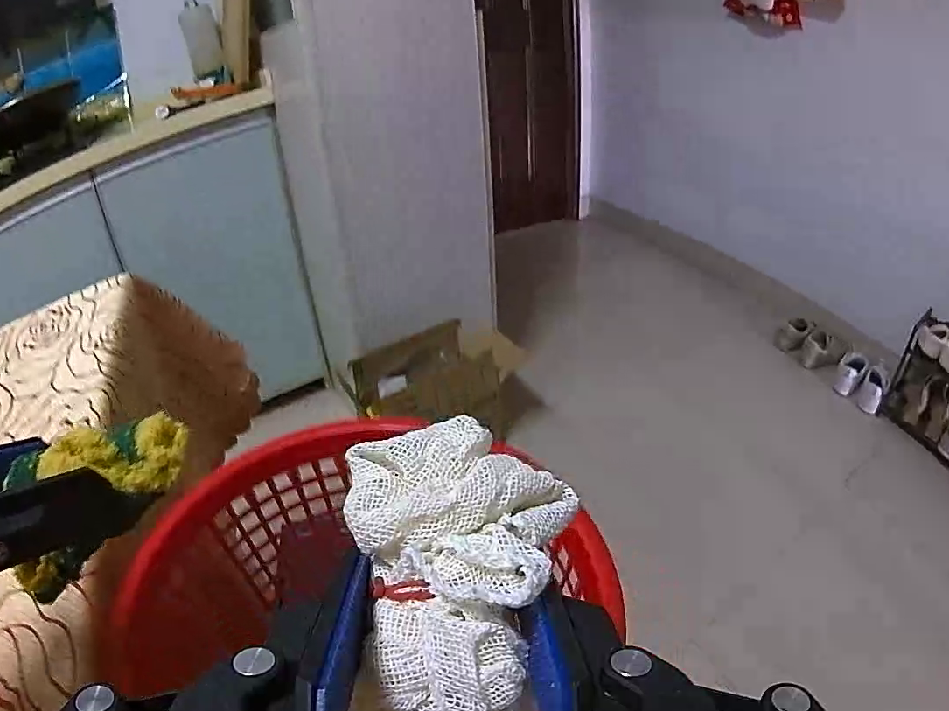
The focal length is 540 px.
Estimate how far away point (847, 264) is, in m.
1.273
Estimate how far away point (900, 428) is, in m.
1.105
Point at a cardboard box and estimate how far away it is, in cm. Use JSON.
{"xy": [442, 372], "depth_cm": 100.4}
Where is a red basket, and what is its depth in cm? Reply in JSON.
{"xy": [204, 581], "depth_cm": 23.8}
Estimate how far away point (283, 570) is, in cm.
28.6
